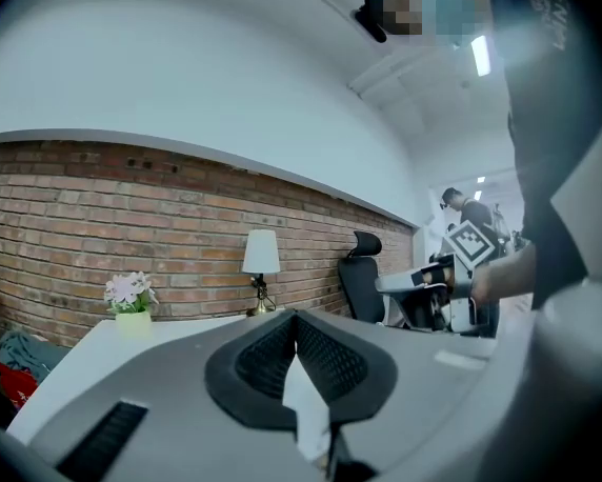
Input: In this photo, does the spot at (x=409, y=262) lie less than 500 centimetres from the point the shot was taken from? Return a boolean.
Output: true
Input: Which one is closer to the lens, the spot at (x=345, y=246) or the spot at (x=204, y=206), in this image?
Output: the spot at (x=204, y=206)
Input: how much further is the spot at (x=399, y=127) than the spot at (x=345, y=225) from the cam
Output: 93.6 centimetres
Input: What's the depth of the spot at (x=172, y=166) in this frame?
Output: 51.9 centimetres
